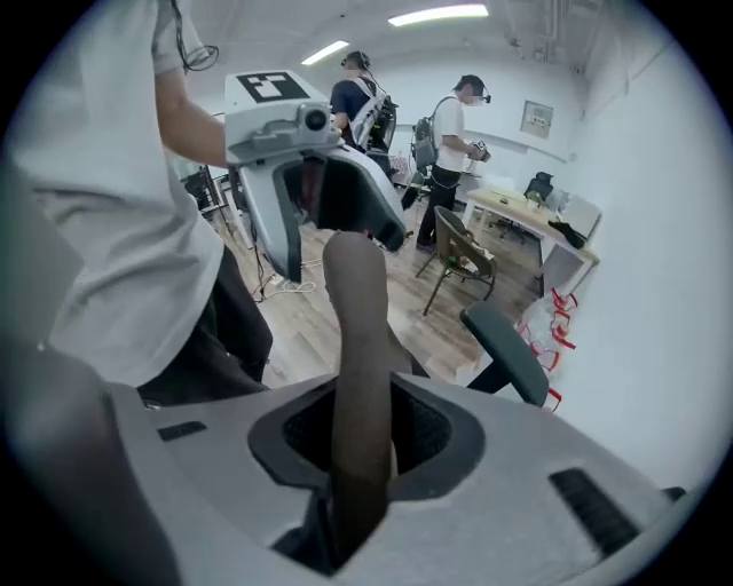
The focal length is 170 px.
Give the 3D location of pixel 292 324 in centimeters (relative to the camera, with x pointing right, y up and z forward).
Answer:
(-53.4, -26.2, 114.9)

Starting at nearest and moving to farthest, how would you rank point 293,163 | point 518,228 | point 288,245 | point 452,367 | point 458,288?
1. point 288,245
2. point 293,163
3. point 452,367
4. point 458,288
5. point 518,228

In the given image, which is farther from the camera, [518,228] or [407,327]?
[518,228]

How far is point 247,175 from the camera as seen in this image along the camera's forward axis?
0.320 feet

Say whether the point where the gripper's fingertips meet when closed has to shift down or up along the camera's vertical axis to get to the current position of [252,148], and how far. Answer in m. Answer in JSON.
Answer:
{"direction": "up", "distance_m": 0.166}

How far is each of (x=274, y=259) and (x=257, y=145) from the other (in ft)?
0.338

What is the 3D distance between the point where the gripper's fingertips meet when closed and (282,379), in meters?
1.038

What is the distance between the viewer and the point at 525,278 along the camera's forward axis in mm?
1577

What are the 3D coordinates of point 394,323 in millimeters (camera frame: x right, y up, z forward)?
(186, -252, 1189)

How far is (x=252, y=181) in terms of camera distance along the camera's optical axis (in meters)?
0.098

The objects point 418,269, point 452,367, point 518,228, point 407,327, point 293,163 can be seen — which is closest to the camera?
point 293,163

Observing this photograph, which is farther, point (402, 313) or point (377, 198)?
point (402, 313)

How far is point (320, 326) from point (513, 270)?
2.146 m

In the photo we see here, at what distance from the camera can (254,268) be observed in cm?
160.9

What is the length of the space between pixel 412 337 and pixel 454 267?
1.754 feet

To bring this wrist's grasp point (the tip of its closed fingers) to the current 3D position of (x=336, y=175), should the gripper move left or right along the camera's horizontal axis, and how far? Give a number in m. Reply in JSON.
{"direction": "left", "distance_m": 0.023}

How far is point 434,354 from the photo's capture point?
1.020 m

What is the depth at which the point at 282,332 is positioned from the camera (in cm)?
109.9

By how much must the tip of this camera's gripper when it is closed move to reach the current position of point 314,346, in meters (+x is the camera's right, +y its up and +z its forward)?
(-0.336, -0.323, 0.936)

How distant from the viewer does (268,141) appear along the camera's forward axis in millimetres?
101

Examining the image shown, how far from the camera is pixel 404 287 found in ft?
4.708

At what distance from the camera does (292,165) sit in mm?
121

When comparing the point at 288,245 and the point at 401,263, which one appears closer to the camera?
the point at 288,245

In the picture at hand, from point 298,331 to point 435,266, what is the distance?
1.375m

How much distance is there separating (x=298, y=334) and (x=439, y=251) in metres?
1.092

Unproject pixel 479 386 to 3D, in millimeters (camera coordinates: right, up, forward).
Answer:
(273, -243, 347)

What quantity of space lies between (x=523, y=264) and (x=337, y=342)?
7.866ft
